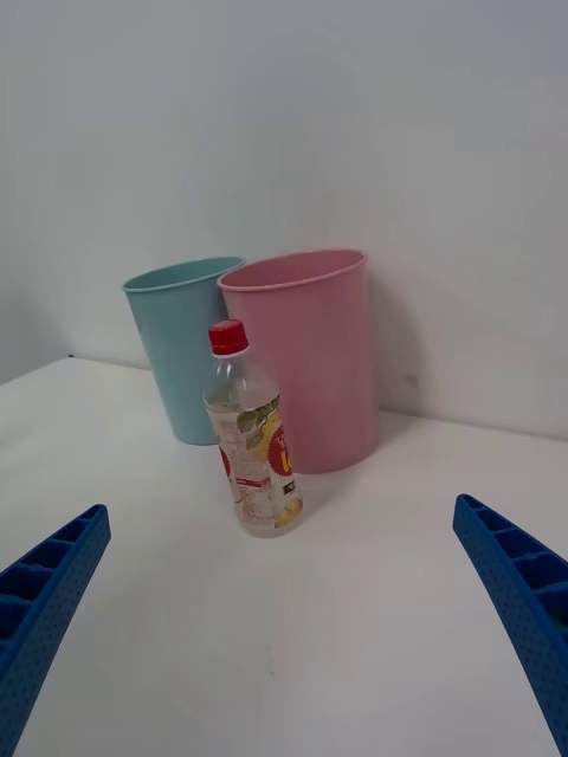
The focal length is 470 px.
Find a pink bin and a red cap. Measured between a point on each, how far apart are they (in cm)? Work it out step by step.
Pink bin: pixel (314, 327), depth ~ 45.5 cm
Red cap: pixel (225, 337), depth ~ 38.6 cm
Difference across the image ~ 8.0 cm
Depth difference = 45.5 - 38.6 = 6.9 cm
Straight-line distance = sqrt(difference across the image**2 + depth difference**2) = sqrt(8.0**2 + 6.9**2) = 10.6 cm
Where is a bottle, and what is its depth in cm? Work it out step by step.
Pixel: (243, 408)
Edges: (217, 437), (281, 419)
Apparent span = sqrt((281 - 217)**2 + (437 - 419)**2) = 66 px
Real span ~ 5.9 cm
Distance = focal length * real span / apparent span = 470 * 5.9 / 66 = 42.0 cm
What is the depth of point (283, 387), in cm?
48.6
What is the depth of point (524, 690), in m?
0.286
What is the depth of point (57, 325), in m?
1.105
